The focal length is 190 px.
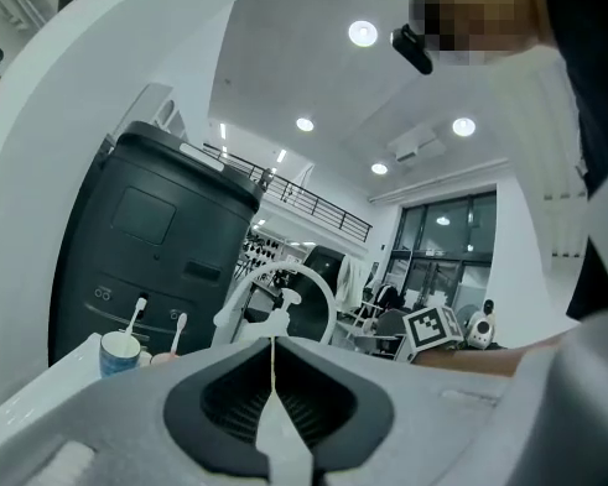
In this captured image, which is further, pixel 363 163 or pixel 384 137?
pixel 363 163

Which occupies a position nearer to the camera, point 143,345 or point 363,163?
point 143,345

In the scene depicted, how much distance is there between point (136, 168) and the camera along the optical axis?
366 millimetres

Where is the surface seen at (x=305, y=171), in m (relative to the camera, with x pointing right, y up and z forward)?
(0.081, 2.508, 6.320)

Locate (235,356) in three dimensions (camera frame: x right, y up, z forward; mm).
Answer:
(-30, -53, 74)

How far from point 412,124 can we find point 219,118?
548.8 centimetres

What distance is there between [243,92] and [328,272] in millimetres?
5729

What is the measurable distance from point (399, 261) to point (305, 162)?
177.92 inches

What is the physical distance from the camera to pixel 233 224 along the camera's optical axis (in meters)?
0.58

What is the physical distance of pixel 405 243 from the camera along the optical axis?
5893 millimetres

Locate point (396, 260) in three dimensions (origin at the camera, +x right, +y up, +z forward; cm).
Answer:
(303.9, -55.3, 591.6)

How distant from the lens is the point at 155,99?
1.08 meters

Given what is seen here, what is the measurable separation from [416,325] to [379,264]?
253.37 inches

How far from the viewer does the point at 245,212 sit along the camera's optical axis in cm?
61.5

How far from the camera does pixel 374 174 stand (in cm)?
621.0

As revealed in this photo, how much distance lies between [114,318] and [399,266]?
6497 mm

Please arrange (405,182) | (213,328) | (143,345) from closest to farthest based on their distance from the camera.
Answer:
(143,345) → (213,328) → (405,182)

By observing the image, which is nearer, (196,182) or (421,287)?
(196,182)

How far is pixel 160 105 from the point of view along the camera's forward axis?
1.12 m

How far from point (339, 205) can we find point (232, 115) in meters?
4.71

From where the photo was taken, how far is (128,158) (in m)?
0.35

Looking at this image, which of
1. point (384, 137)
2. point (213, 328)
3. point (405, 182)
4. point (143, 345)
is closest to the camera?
point (143, 345)

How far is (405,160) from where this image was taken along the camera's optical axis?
4.72 metres
